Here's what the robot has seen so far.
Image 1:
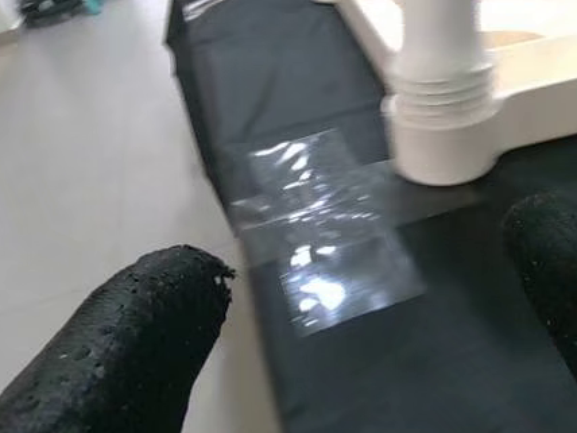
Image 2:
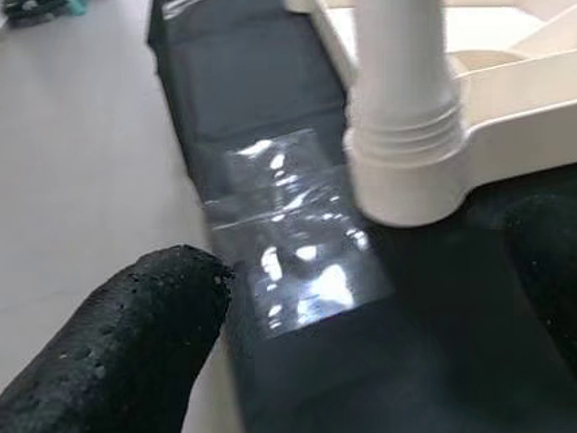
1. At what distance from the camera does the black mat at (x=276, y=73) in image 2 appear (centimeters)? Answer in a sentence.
Looking through the camera, the black mat at (x=276, y=73) in image 2 is about 40.7 centimetres away.
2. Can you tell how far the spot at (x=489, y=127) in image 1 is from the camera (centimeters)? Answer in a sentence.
Seen from the camera, the spot at (x=489, y=127) in image 1 lies at a depth of 25.4 centimetres.
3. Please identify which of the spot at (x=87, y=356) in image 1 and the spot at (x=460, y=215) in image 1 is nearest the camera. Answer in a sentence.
Of the spot at (x=87, y=356) in image 1 and the spot at (x=460, y=215) in image 1, the lower depth value goes to the spot at (x=87, y=356) in image 1.
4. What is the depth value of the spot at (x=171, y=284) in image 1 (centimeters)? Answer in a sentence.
The distance from the camera to the spot at (x=171, y=284) in image 1 is 8.6 centimetres.
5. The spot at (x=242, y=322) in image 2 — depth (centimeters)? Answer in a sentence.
The z-distance from the camera to the spot at (x=242, y=322) in image 2 is 22.4 centimetres.
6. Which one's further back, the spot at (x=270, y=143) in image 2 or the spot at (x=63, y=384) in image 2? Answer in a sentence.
Comparing the spot at (x=63, y=384) in image 2 and the spot at (x=270, y=143) in image 2, the more distant object is the spot at (x=270, y=143) in image 2.
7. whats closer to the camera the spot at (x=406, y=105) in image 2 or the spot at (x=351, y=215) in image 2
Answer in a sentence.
Looking at the spot at (x=406, y=105) in image 2 and the spot at (x=351, y=215) in image 2, the camera sits closer to the spot at (x=406, y=105) in image 2.
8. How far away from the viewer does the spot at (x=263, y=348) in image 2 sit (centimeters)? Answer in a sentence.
Measured from the camera, the spot at (x=263, y=348) in image 2 is 21.0 centimetres away.
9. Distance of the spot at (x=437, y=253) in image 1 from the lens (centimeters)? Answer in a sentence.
The spot at (x=437, y=253) in image 1 sits 23.4 centimetres from the camera.
